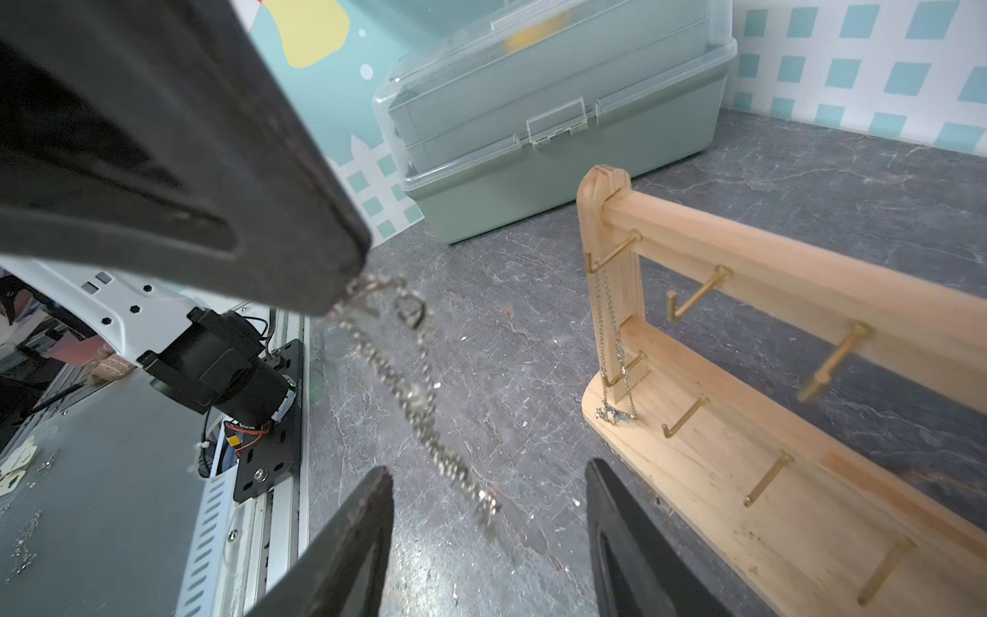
With pixel columns counted from the left edge, is the jewelry display stand at <830, 536>'s column minus the centre column positive or negative?
=> positive
To slip past the gold peg at <861, 330> without contact, should the gripper travel along the left or right part of the frame?
=> left
